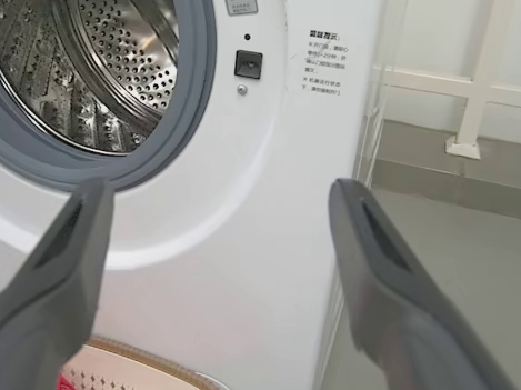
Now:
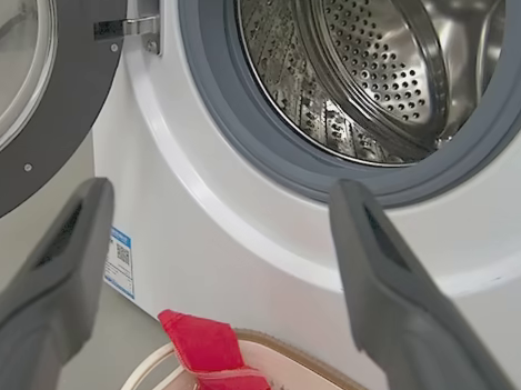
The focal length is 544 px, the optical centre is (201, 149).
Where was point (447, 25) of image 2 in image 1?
[180, 29]
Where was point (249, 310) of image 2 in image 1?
hidden
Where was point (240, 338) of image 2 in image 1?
hidden
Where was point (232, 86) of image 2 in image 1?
out of view
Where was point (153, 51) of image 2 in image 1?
out of view
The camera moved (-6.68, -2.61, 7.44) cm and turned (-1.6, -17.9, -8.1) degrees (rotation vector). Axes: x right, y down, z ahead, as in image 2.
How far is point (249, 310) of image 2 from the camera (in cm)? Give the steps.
Match in image 1: hidden, so can't triangulate
Depth by eye ≈ 60.4 cm
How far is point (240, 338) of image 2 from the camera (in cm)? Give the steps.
Match in image 1: hidden, so can't triangulate
Depth by eye ≈ 57.9 cm
